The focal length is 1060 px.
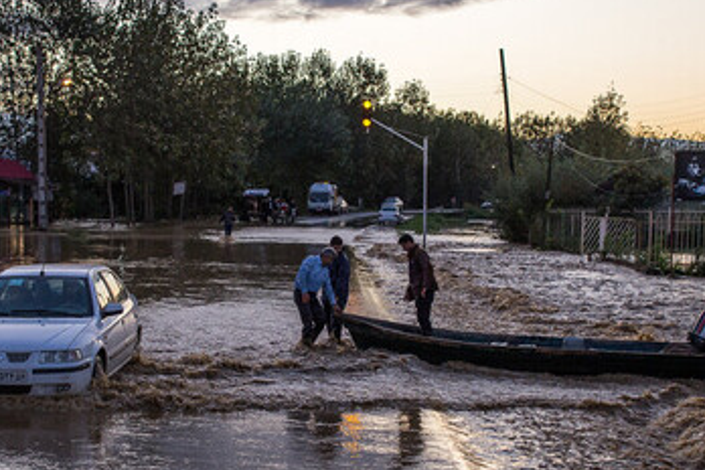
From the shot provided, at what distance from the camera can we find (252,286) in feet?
87.6

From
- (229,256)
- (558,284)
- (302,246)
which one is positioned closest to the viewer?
(558,284)

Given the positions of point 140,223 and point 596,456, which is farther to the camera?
point 140,223

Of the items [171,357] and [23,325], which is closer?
[23,325]

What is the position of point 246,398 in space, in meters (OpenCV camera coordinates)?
(-1.25, 1.92, 12.35)

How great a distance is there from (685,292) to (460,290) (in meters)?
5.73

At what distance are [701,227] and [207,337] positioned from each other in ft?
82.0

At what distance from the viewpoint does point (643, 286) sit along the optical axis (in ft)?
95.2

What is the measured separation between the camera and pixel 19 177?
73956mm

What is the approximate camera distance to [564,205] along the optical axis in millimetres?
52165

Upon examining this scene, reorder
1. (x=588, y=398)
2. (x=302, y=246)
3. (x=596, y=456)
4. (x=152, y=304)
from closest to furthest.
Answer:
(x=596, y=456) → (x=588, y=398) → (x=152, y=304) → (x=302, y=246)

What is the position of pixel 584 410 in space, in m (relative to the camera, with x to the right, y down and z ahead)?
(2.72, 2.06, 12.38)

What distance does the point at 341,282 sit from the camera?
16.2 metres

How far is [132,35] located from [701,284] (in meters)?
46.8

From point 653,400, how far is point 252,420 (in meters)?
5.12

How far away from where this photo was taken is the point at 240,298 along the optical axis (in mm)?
23637

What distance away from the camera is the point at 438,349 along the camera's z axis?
1469 cm

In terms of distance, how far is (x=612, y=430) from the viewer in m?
11.3

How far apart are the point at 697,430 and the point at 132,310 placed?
23.3ft

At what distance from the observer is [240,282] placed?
2782 cm

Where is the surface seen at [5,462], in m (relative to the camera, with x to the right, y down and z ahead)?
(-2.94, 1.93, 8.77)

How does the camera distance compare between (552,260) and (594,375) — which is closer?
(594,375)

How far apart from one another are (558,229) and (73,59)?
36.4 m
